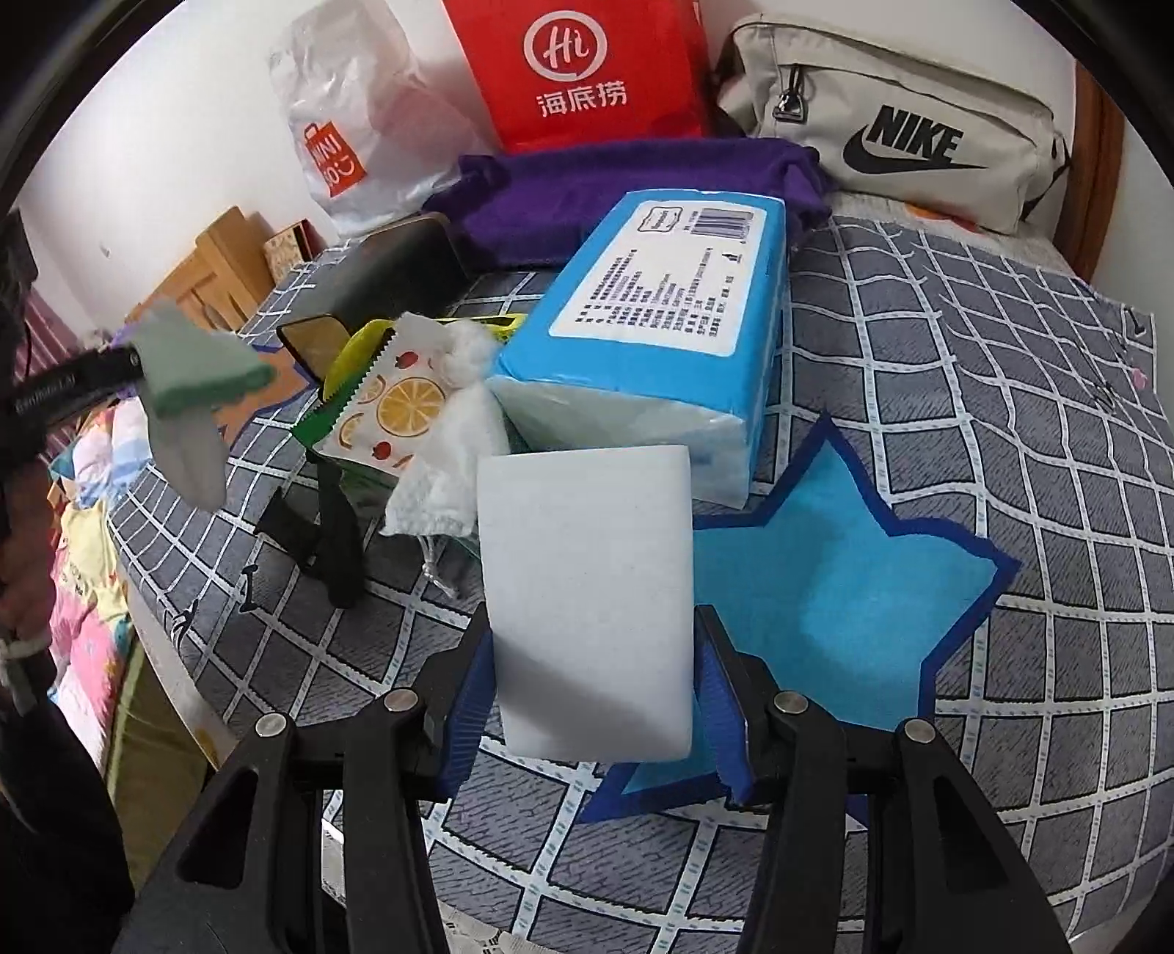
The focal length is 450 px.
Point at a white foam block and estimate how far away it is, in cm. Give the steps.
Location: (585, 534)
Opposite edges: (488, 610), (692, 601)
Size in the image = √((692 − 488)² + (610 − 601)²) = 204 px
Actual size ≈ 4.8 cm
Distance = focal length × actual size ÷ size in the image = 450 × 4.8 ÷ 204 = 10.6 cm
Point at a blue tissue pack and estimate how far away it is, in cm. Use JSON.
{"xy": [650, 339], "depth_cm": 13.6}
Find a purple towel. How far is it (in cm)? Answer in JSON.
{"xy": [519, 210], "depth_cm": 35.7}
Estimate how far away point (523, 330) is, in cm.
15.5
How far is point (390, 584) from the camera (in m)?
0.176
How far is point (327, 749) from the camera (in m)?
0.062
